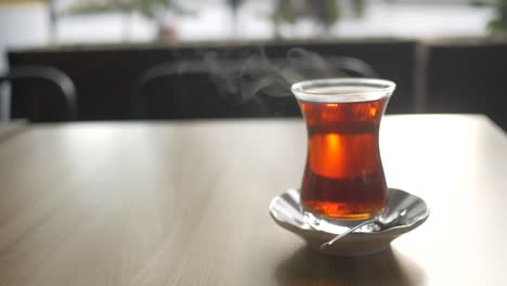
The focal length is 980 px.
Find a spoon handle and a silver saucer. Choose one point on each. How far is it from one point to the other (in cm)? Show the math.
Spoon handle: pixel (347, 232), depth ≈ 59.6 cm
Silver saucer: pixel (356, 238), depth ≈ 59.3 cm
Offset in the image plane ≈ 0.7 cm
Depth offset = 59.6 − 59.3 = 0.3 cm
Straight-line distance = √(offset in the image plane² + depth offset²) = √(0.7² + 0.3²) = 0.8 cm
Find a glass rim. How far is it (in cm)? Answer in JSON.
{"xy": [343, 96], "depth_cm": 61.5}
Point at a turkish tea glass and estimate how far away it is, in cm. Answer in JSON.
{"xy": [343, 146], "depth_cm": 63.4}
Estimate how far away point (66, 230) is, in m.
0.697
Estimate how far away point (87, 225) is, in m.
0.704
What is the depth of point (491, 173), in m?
0.790
